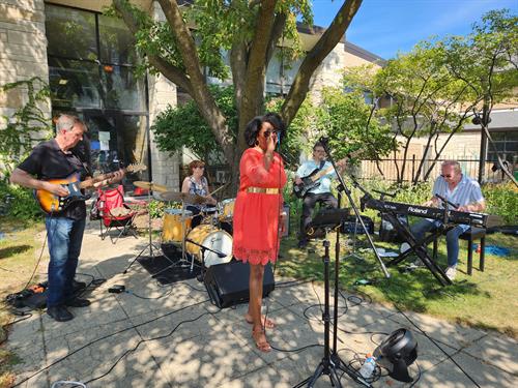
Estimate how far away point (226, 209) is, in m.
5.691
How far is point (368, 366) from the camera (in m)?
2.688
